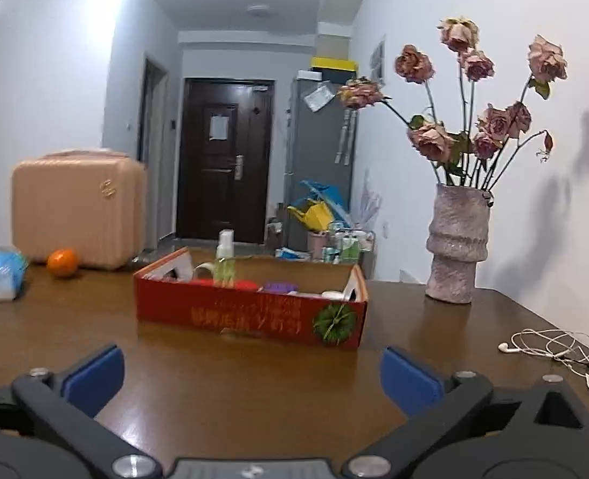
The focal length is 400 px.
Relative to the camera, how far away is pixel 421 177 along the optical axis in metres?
1.66

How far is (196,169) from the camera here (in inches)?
196.46

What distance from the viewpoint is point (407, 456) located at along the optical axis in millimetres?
64

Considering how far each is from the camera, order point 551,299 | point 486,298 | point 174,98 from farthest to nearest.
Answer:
1. point 174,98
2. point 486,298
3. point 551,299

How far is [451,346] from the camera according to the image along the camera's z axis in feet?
1.86

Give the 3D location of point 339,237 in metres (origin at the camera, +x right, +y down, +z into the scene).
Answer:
(0.263, -0.014, 2.351)

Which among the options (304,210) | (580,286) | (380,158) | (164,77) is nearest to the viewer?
(580,286)

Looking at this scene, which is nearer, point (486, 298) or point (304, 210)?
point (486, 298)

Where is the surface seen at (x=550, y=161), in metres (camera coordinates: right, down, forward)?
(0.566, -0.174, 0.741)

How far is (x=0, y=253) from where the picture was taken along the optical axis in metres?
0.57

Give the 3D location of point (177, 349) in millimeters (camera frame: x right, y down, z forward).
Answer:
(-147, 139, 481)

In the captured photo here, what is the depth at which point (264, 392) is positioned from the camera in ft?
1.33

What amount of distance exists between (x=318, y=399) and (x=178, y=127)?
16.244 ft

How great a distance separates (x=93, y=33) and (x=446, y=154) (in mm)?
3065

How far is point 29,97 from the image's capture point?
103.44 inches

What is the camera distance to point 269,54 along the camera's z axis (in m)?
4.76

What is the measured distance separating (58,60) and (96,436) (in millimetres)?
3473

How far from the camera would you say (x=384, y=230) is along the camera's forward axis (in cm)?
220.5

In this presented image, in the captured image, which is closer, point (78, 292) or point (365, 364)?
point (365, 364)

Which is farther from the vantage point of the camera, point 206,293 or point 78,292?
point 78,292

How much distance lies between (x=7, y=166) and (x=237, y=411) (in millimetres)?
3394

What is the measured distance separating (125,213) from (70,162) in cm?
16.7

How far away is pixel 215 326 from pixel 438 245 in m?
0.49
